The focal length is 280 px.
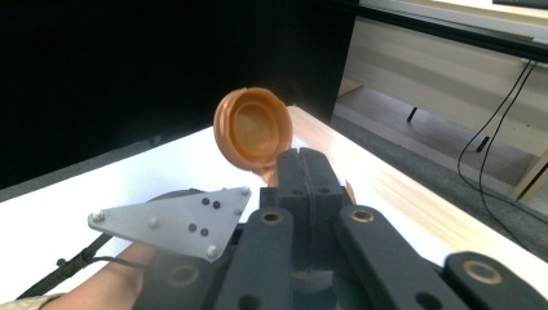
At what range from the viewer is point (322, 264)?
0.273 ft

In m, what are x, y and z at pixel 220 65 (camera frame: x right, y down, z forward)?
(-0.177, -0.298, 0.934)

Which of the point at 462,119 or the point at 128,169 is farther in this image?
the point at 462,119

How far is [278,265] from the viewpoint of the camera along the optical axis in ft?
0.180

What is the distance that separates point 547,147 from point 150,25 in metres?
1.527

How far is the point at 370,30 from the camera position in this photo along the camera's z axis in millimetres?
1455

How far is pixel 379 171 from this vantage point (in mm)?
500

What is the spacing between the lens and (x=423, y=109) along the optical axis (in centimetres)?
143.4

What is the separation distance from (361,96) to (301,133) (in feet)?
5.220

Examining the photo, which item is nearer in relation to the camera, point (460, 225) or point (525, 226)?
point (460, 225)

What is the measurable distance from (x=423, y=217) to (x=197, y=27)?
761mm

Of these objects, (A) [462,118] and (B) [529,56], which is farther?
(A) [462,118]

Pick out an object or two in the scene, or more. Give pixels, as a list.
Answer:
- cap [253,129]

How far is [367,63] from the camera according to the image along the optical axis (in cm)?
155.1

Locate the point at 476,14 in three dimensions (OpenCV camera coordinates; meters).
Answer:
(0.703, -0.485, 0.966)

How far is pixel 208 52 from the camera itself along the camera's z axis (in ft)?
2.902

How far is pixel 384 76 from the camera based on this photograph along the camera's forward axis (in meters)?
1.512

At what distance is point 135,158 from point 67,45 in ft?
1.321
